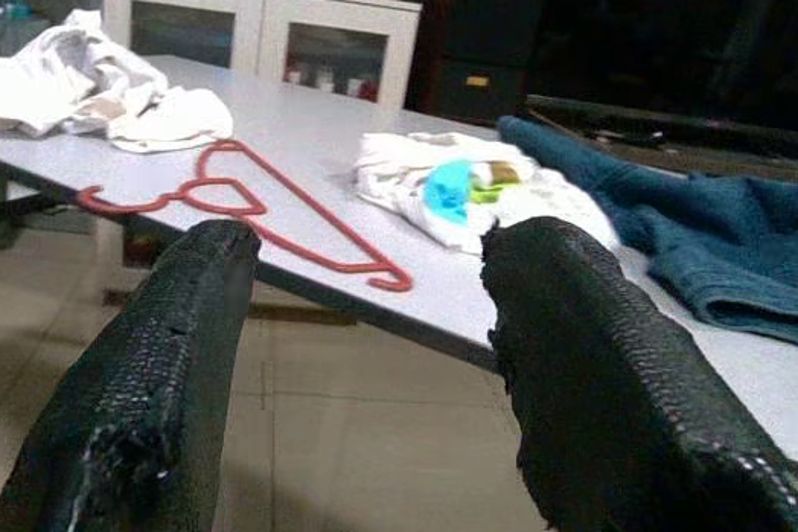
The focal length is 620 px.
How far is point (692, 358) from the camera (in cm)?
6.4
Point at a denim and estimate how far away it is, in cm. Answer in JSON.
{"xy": [722, 240], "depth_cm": 56.1}
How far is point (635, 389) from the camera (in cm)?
6.2
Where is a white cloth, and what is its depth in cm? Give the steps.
Pixel: (393, 166)
Endpoints: (356, 169), (612, 225)
Size in the image = sqrt((612 - 356)**2 + (225 - 169)**2) = 262 px
Physical size ~ 23.9 cm
Depth = focal length * physical size / size in the image = 620 * 23.9 / 262 = 56.6 cm
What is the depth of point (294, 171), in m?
0.65
